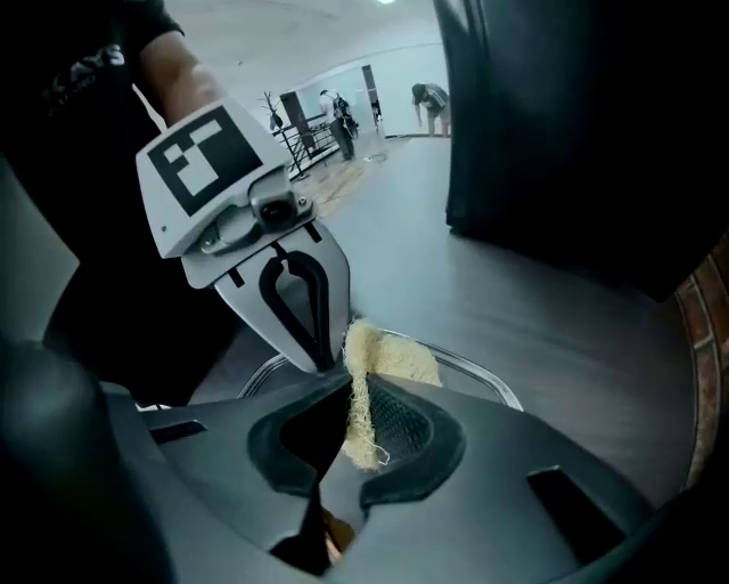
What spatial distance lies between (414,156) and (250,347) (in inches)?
23.94

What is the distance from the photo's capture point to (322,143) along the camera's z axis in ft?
9.09

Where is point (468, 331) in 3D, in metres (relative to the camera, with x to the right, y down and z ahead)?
(0.103, 0.042, 0.151)

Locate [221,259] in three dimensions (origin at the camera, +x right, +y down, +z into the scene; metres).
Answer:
(-0.097, -0.020, 0.096)

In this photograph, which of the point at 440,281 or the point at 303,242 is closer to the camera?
the point at 303,242

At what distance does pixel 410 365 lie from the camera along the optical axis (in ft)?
0.38

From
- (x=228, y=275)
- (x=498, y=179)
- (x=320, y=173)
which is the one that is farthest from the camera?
(x=320, y=173)

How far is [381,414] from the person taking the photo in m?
0.09

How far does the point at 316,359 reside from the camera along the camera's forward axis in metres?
0.12

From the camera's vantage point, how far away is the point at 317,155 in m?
2.92

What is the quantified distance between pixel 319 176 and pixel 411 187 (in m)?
3.31

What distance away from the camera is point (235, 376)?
0.17 meters

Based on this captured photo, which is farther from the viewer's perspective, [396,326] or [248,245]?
[396,326]

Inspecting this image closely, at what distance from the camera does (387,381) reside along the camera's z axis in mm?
93

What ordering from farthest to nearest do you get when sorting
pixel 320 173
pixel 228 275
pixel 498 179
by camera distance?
pixel 320 173 → pixel 498 179 → pixel 228 275

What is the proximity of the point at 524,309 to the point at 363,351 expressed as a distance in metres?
0.18

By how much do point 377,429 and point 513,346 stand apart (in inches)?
5.71

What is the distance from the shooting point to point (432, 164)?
14.80 inches

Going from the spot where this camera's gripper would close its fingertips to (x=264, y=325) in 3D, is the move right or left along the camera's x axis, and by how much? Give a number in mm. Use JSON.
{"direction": "left", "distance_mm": 61}

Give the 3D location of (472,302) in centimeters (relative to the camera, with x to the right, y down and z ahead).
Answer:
(11.5, 1.5, 16.6)

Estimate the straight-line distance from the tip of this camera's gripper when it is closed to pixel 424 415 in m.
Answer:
0.06

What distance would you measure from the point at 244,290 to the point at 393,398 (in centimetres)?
11.3

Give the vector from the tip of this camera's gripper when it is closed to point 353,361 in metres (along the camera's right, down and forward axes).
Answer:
(-0.001, -0.003, 0.007)

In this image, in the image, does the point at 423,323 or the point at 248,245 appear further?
the point at 423,323

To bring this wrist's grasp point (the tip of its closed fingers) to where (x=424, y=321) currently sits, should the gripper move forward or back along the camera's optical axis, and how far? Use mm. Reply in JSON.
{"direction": "forward", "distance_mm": 62}

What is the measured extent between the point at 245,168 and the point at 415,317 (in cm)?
18.7

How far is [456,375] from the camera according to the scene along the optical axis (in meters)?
0.13
